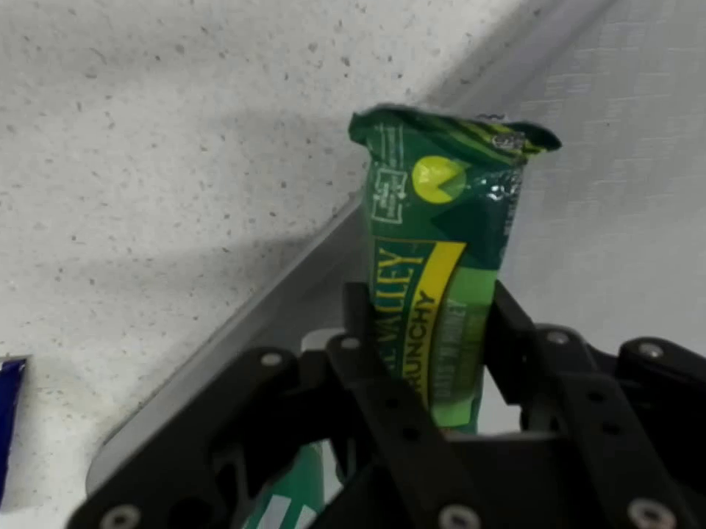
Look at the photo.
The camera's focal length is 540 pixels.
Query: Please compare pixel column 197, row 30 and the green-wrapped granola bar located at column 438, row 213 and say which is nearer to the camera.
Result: The green-wrapped granola bar located at column 438, row 213 is closer to the camera.
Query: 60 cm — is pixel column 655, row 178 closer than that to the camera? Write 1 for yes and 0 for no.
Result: 1
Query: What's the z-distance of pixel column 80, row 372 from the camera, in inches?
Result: It's roughly 9.7 in from the lens.
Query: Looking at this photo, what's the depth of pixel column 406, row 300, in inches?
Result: It's about 5.7 in away.
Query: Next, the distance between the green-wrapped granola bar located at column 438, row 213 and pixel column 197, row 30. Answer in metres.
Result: They're about 0.105 m apart.
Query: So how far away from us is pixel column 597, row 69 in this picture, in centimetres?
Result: Maybe 19.4 cm.
